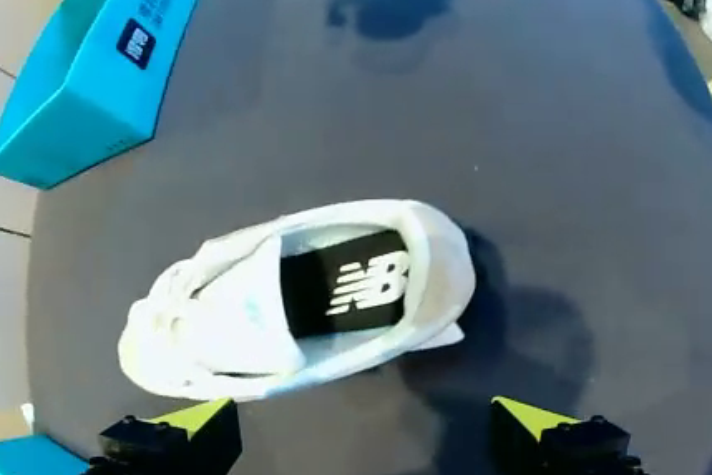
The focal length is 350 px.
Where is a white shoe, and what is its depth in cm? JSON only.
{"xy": [304, 299], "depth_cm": 22.7}
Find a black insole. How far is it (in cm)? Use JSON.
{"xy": [352, 279], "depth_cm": 21.9}
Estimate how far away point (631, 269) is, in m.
0.215
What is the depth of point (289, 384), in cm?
16.4
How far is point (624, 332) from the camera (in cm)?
21.1
